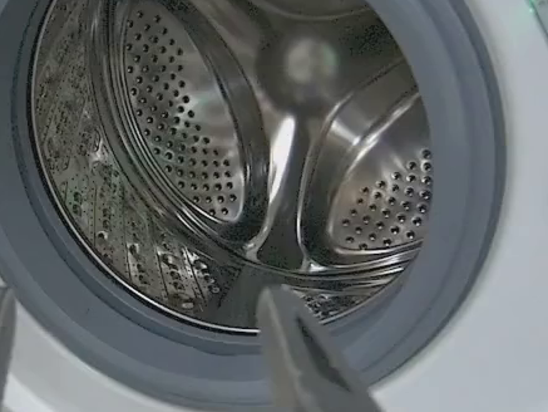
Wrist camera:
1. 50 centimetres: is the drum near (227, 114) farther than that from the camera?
yes
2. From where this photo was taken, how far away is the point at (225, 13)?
69.1 centimetres
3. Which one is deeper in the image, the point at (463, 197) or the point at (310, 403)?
the point at (463, 197)
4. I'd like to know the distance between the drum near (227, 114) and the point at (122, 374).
37.9 centimetres
